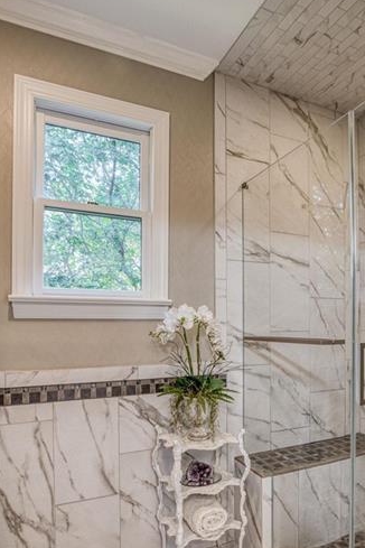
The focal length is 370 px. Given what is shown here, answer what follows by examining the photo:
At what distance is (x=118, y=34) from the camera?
2.04 metres

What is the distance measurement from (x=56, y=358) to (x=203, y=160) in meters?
1.33

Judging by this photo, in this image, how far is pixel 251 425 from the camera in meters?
2.08

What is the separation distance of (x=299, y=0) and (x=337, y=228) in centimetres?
101

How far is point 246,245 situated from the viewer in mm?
2246

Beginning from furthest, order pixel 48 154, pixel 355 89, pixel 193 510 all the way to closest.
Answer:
pixel 355 89 > pixel 48 154 > pixel 193 510

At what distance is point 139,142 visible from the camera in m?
2.16

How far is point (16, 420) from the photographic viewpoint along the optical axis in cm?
167

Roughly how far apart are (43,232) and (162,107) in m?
0.94

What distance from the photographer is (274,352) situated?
2088mm

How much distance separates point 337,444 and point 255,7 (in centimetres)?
212

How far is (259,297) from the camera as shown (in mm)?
2179

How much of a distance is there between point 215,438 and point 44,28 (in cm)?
210

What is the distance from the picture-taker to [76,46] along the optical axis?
6.68 ft

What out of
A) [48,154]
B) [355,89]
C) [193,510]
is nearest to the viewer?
[193,510]

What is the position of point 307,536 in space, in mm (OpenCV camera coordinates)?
(637, 1340, 1698)

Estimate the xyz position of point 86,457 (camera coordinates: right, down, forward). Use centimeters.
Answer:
(-46, 90, 175)

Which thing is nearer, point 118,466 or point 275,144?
point 118,466

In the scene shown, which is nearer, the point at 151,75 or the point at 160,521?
the point at 160,521

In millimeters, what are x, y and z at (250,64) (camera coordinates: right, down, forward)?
(390, -1146, 2243)

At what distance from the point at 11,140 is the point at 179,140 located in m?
0.83

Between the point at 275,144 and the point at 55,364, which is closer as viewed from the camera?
the point at 55,364

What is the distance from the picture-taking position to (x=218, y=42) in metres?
2.09
